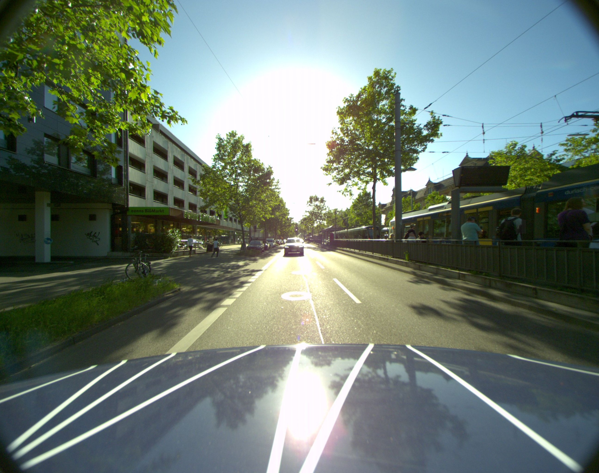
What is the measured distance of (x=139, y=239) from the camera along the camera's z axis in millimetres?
16587

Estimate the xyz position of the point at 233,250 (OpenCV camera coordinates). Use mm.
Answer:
(-9333, 1610, 29269)

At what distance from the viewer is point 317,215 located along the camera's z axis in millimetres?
49653

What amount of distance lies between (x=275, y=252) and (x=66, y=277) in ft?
62.6

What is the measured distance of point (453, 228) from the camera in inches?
287

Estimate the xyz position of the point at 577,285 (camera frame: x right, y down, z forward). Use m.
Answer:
(4.96, 0.84, 3.77)

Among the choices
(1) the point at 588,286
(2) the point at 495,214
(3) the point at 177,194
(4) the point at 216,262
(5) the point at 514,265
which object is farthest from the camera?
(3) the point at 177,194

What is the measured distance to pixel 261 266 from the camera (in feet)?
42.5

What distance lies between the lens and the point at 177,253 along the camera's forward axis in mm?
17811

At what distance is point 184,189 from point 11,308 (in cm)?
2861

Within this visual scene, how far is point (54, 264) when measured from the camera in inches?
480

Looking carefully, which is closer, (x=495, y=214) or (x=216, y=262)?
(x=495, y=214)

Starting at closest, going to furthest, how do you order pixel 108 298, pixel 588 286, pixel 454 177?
pixel 588 286 < pixel 108 298 < pixel 454 177

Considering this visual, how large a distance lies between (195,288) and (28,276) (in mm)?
8044

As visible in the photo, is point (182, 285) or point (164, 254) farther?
point (164, 254)

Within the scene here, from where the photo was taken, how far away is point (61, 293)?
6.49 m

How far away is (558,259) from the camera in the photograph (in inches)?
159

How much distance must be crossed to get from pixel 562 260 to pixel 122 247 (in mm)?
22796

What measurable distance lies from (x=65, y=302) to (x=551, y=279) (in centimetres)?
1083

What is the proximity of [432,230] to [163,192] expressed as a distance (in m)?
28.3

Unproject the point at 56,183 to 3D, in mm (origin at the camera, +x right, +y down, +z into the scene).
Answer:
(-13793, -3148, 11908)

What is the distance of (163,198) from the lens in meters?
27.9

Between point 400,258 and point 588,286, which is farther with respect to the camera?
point 400,258
